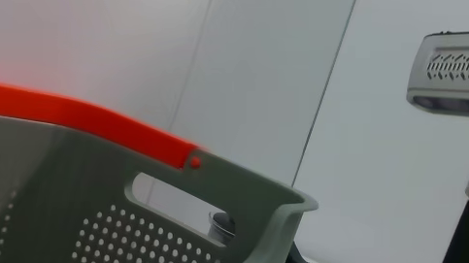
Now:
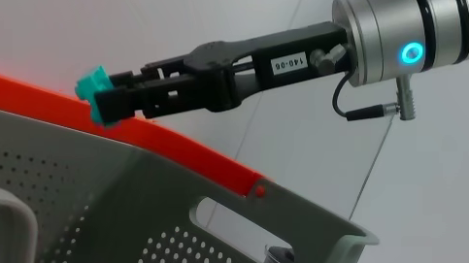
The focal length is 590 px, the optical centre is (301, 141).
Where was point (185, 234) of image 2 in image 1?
[123, 212]
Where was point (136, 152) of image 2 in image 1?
[60, 132]
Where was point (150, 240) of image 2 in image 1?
[85, 221]
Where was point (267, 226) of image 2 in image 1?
[206, 198]
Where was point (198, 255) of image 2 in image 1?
[138, 233]
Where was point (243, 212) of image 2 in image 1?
[180, 185]
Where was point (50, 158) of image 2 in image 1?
out of view
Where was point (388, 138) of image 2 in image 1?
[328, 89]
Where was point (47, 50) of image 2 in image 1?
out of view
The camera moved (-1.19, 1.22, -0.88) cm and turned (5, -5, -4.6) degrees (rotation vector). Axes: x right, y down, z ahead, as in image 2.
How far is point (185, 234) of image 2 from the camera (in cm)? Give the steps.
In image 1: (123, 212)
Lens distortion: small
Corrected for the turn = (123, 212) rotated by (-5, 5, 4.6) degrees = (169, 250)
Disparity in x = 169 − 185 = -16 px
Pixels from centre = 169 − 301 = -132 px
Depth = (focal length × move right − pixels from centre × move ahead) ÷ disparity = (590 × (-1.19) − (-132) × (-0.88)) ÷ (-16) = (-702.1 − 116.16) ÷ (-16) = -818.26 ÷ (-16) = 51.1 cm
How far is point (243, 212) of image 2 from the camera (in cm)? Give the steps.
In image 1: (180, 185)
Lens distortion: small
Corrected for the turn = (180, 185) rotated by (-5, 5, 4.6) degrees = (227, 228)
Disparity in x = 227 − 243 = -16 px
Pixels from centre = 227 − 301 = -74 px
Depth = (focal length × move right − pixels from centre × move ahead) ÷ disparity = (590 × (-1.19) − (-74) × (-0.88)) ÷ (-16) = (-702.1 − 65.12) ÷ (-16) = -767.22 ÷ (-16) = 48.0 cm
